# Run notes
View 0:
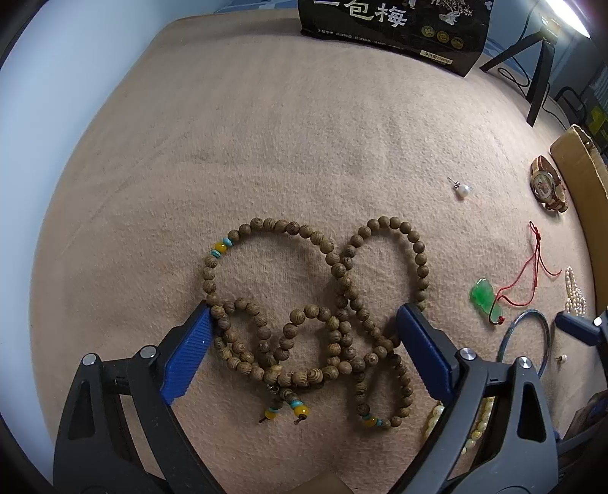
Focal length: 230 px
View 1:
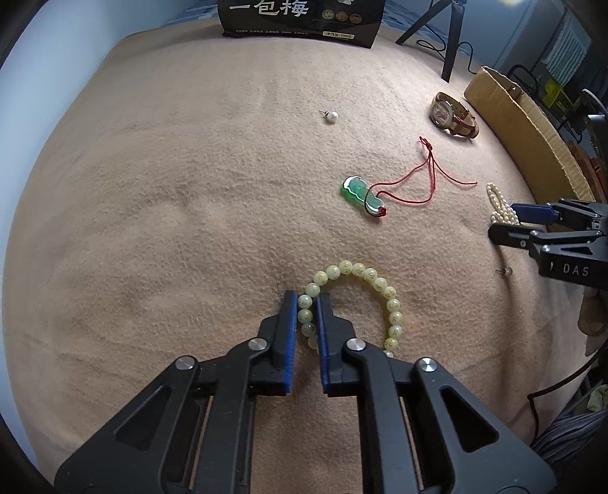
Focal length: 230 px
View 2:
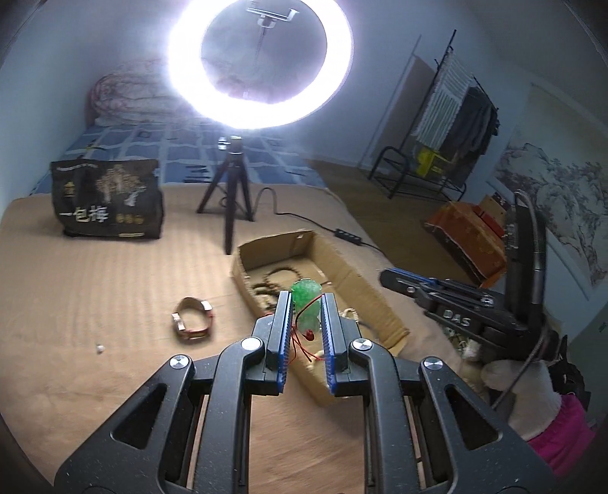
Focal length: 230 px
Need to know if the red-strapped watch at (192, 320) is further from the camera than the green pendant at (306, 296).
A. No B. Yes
B
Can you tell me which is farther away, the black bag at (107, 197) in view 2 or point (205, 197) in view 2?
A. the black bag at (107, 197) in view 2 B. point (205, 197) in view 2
B
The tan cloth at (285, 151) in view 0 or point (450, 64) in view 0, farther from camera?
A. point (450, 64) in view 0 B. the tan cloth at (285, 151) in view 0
A
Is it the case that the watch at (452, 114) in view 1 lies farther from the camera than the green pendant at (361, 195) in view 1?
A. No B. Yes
B
